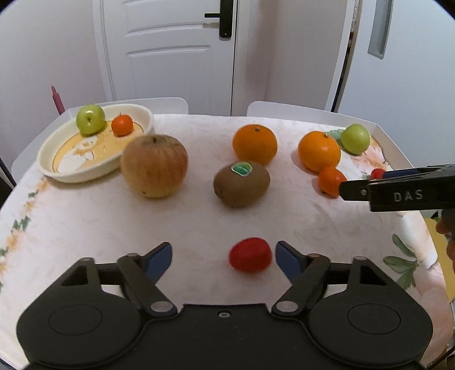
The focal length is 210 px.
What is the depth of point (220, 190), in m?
0.207
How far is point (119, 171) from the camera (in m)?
0.253
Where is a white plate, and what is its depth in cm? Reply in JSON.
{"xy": [141, 114], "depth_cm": 31.6}
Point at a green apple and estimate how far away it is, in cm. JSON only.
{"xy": [90, 118], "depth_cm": 28.1}
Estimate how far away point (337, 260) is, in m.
0.182
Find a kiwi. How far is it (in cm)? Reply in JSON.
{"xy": [241, 183], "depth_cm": 20.2}
